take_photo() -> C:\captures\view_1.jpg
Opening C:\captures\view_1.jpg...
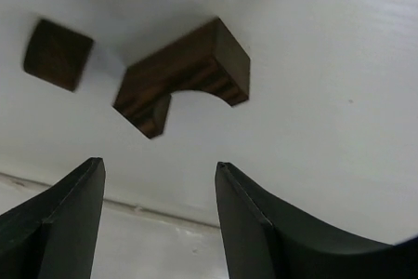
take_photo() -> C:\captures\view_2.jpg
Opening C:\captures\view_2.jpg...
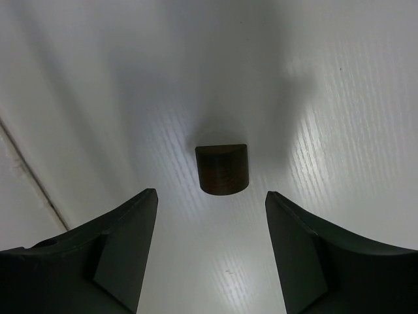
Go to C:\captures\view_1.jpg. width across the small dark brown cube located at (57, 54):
0.030 m
